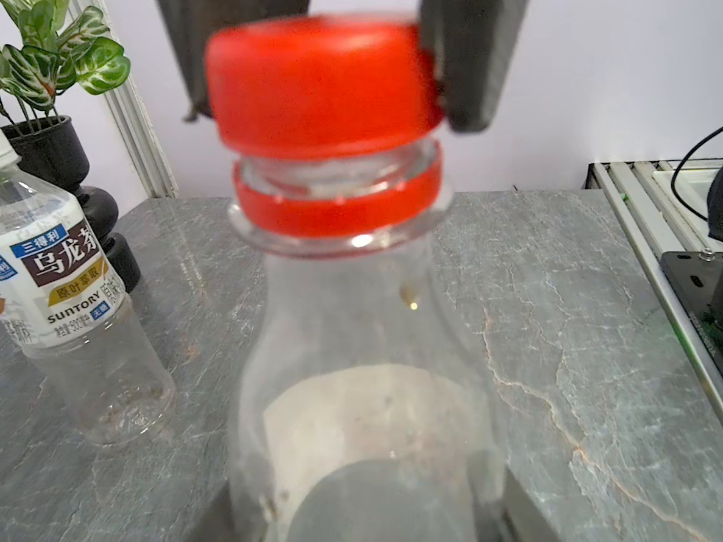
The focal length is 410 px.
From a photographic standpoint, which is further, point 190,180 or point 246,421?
point 190,180

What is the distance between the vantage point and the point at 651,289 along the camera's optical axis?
1.181 feet

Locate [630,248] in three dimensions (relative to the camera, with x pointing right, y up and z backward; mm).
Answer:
(268, 22, -407)

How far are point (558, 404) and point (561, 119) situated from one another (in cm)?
40.3

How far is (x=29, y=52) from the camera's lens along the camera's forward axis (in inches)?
12.74

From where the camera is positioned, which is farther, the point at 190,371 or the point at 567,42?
the point at 567,42

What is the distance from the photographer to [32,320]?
0.236 m

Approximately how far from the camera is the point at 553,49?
0.501 metres

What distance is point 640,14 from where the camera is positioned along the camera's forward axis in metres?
0.464

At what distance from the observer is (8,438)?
0.332m

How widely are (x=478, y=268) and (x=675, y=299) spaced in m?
0.161

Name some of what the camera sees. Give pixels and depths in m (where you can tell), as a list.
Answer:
- tall clear bottle (367,355)
- shorter bottle (38,262): 0.224 m
- red cap (323,84)

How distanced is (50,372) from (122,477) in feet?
0.274

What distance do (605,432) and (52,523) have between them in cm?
35.6

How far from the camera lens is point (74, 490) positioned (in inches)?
11.36

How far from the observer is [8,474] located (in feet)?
1.002

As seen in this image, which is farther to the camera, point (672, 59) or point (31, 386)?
point (672, 59)

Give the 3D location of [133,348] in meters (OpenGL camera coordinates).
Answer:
(-0.158, -0.049, -0.288)
